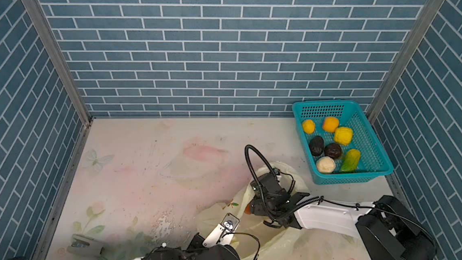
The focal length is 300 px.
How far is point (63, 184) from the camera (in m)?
1.10
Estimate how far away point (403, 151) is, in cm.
107.4
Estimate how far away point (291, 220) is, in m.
0.69
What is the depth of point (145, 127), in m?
1.22
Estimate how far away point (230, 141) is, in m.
1.16
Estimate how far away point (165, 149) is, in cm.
114.6
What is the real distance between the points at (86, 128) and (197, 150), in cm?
50.6
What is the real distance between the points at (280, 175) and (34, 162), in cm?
75.6
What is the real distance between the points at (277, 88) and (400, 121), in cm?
45.8
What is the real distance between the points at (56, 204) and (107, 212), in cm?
21.8
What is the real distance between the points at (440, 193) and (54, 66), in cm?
131.6
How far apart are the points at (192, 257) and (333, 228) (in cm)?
28.6
